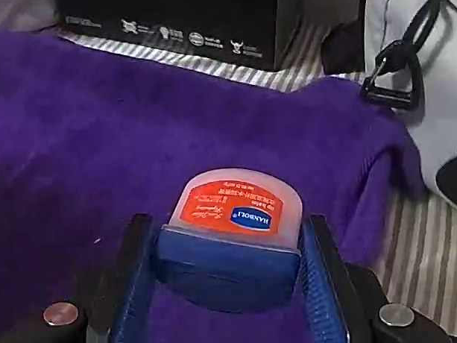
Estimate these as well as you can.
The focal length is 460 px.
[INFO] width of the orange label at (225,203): 1.3 cm
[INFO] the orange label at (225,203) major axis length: 2.4 cm
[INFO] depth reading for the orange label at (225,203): 11.2 cm
